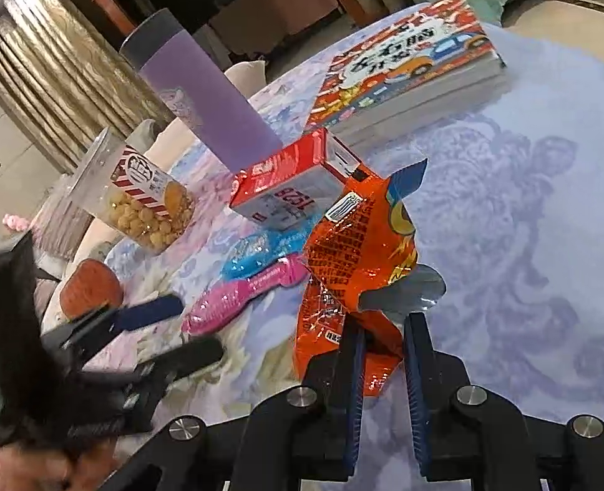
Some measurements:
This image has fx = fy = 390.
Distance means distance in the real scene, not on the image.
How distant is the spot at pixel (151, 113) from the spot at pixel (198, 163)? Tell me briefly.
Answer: My estimate is 2.247 meters.
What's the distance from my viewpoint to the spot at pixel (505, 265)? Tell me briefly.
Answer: The camera is 0.139 meters from the spot at pixel (505, 265).
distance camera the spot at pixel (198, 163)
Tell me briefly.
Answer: Its depth is about 0.594 meters.
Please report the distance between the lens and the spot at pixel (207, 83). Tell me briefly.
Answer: Around 0.331 meters.
